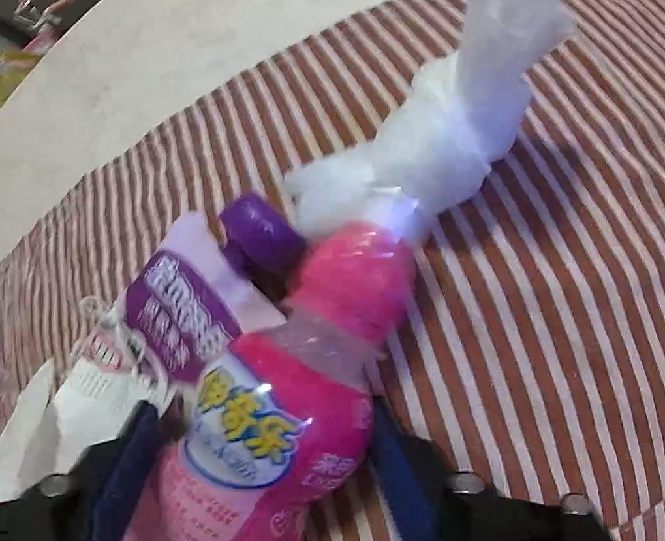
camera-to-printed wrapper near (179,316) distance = 14 centimetres
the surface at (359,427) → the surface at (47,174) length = 31 centimetres
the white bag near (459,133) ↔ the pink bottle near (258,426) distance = 10 centimetres
